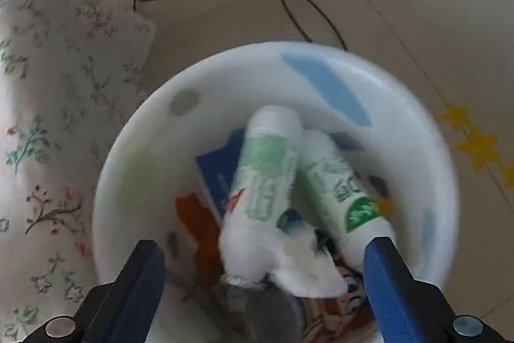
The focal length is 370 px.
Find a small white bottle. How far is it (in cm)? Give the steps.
Location: (351, 216)
Edge pixels: (317, 212), (360, 183)
Apparent size = sqrt((360 - 317)^2 + (212 - 183)^2) = 52 px
Physical size: about 3.1 cm
Distance = focal length * physical size / apparent size = 370 * 3.1 / 52 = 22.1 cm
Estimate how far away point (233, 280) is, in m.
0.19
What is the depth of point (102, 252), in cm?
16.2
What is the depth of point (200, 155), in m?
0.23
